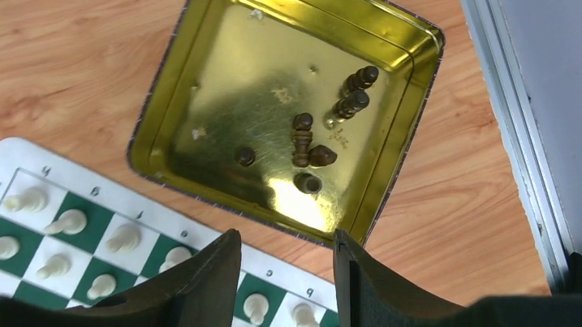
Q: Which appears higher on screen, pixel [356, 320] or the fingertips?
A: The fingertips.
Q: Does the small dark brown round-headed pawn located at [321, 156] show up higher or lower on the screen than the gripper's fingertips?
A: Higher.
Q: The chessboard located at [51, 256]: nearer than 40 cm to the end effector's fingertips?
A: Yes.
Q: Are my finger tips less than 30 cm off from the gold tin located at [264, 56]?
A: Yes.
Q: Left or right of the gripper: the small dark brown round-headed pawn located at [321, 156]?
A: Right.
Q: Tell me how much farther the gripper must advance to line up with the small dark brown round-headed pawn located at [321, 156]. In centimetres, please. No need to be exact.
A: About 10 cm.
